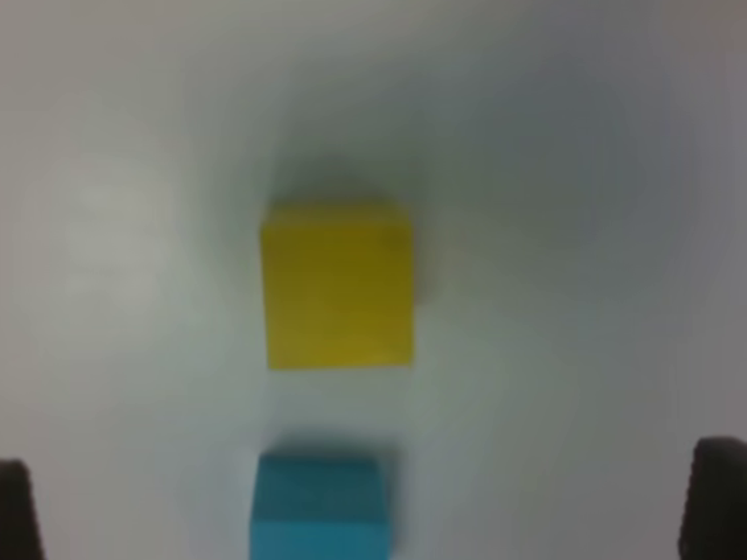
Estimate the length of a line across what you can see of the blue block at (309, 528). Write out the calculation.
Actual size ≈ 3.9 cm
Endpoints: (251, 528), (389, 528)
Size in pixels = 389 − 251 = 138 px
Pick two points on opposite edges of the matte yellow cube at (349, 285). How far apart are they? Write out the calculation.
Actual size ≈ 4.0 cm
Endpoints: (265, 288), (413, 283)
Size in pixels = √((413 − 265)² + (288 − 283)²) = 148 px
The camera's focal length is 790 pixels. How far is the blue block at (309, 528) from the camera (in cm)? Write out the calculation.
Distance = focal length × actual size / size in pixels = 790 × 3.9 / 138 = 22.3 cm
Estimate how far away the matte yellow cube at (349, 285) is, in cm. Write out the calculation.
Distance = focal length × actual size / size in pixels = 790 × 4.0 / 148 = 21.4 cm
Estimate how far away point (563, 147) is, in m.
0.24
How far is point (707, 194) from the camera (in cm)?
24.9
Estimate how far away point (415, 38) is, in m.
0.24
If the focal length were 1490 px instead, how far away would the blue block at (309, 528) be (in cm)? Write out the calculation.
Distance = focal length × actual size / size in pixels = 1490 × 3.9 / 138 = 42.1 cm
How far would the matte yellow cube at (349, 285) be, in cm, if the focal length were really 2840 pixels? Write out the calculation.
Distance = focal length × actual size / size in pixels = 2840 × 4.0 / 148 = 76.8 cm
